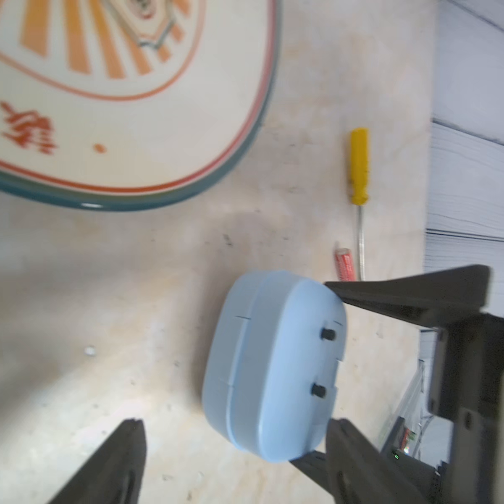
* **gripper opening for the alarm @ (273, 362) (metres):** 0.069
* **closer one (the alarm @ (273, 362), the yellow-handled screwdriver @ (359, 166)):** alarm
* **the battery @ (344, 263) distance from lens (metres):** 0.267
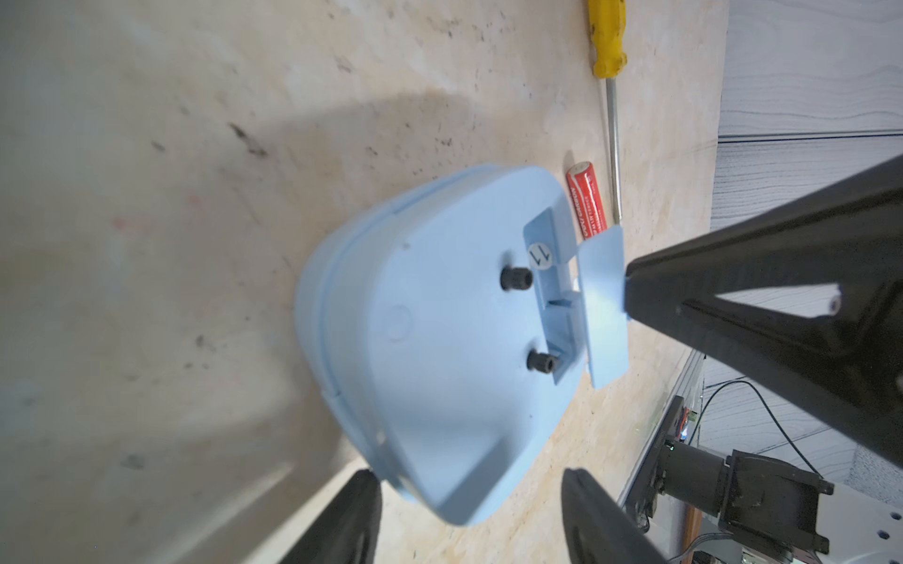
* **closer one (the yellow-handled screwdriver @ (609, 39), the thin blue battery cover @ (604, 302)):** thin blue battery cover
